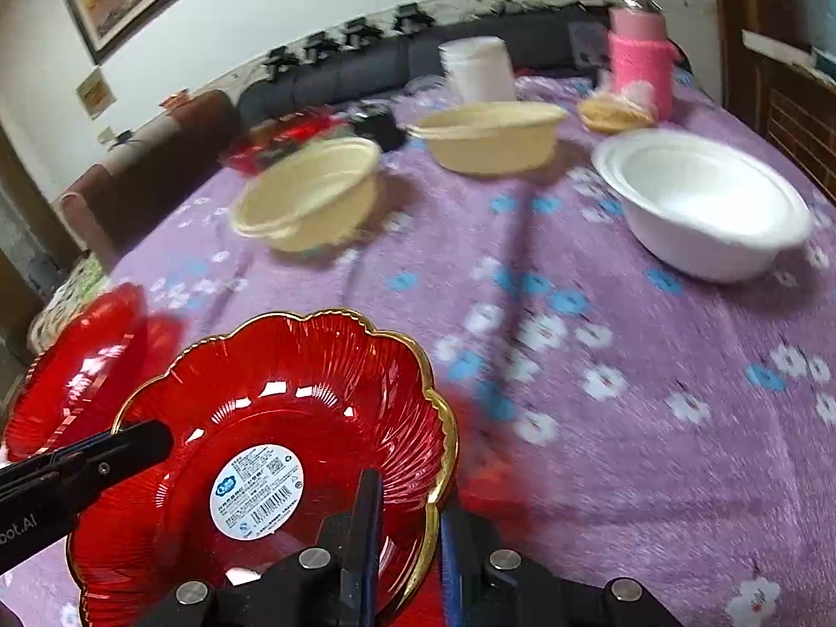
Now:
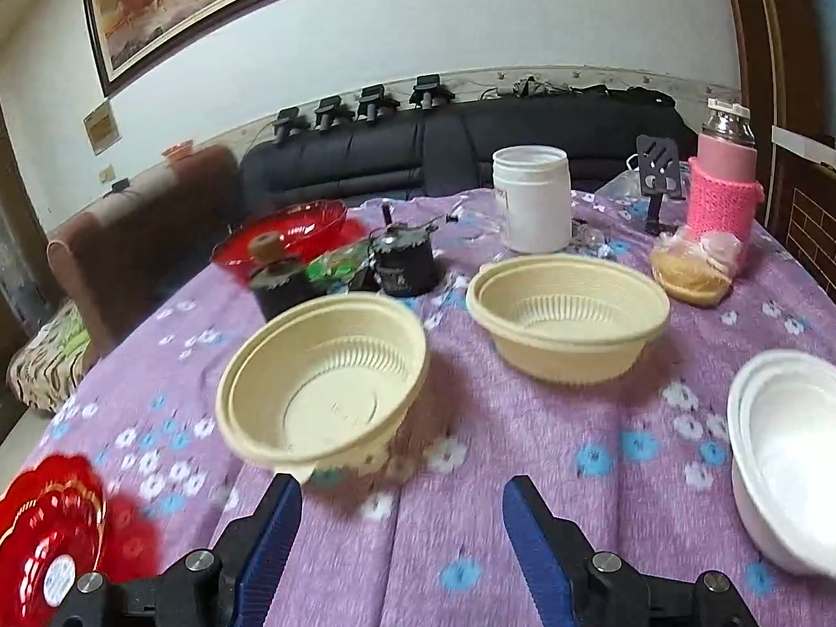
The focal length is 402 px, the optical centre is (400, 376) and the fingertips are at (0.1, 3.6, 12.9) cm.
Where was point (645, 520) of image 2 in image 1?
[550, 242]
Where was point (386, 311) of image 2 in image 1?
[352, 146]
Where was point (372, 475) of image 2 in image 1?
[345, 244]
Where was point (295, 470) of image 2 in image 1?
[283, 230]
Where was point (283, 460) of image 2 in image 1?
[276, 227]
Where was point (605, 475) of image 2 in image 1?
[510, 212]
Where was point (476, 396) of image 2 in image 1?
[422, 191]
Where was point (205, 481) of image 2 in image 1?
[221, 281]
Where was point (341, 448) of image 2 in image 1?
[316, 210]
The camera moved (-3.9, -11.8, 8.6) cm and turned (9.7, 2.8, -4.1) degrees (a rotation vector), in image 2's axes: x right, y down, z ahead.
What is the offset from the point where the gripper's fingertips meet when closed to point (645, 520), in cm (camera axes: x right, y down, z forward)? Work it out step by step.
In image 1: (550, 242)
Lens distortion: too large to triangulate
Depth ≈ 17.4 cm
Right of the camera ≈ 13.0 cm
Down from the camera ≈ 7.6 cm
Offset = (right, down, depth) - fingertips = (13.0, 7.6, 17.4) - (0.1, 3.6, 12.9) = (12.9, 4.0, 4.5) cm
Between the fingers? no
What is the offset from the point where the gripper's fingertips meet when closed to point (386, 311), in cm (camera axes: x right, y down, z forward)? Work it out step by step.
In image 1: (352, 146)
Lens distortion: too large to triangulate
Depth ≈ 28.1 cm
Right of the camera = (x - centre x) * depth / focal length = (386 - 400) * 28.1 / 402 = -1.0 cm
Down from the camera = (y - centre y) * depth / focal length = (311 - 376) * 28.1 / 402 = -4.5 cm
Offset = (right, down, depth) - fingertips = (-1.0, -4.5, 28.1) - (0.1, 3.6, 12.9) = (-1.1, -8.1, 15.2) cm
Between the fingers? no
